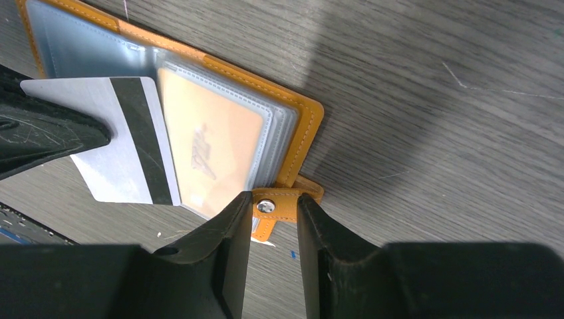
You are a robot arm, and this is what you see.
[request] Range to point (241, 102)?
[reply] 121 millimetres
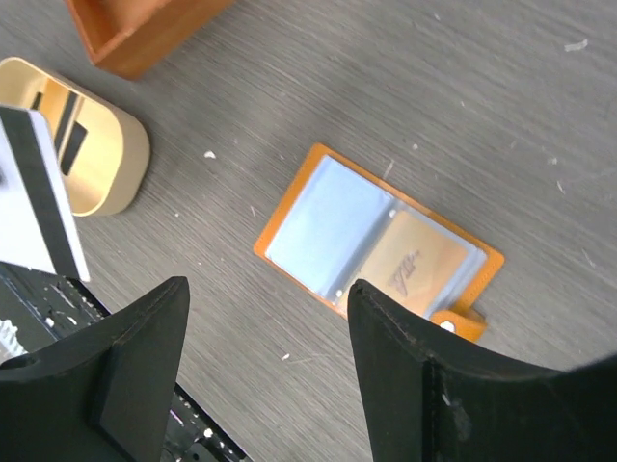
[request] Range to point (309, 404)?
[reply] 339 millimetres
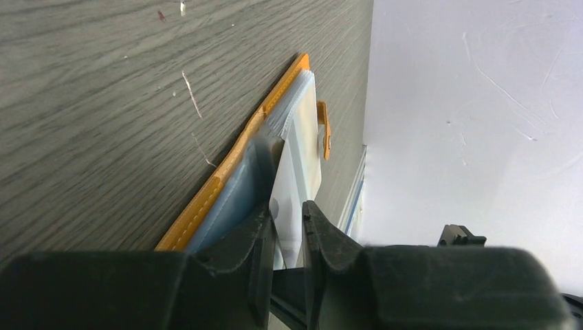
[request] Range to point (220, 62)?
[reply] 105 millimetres
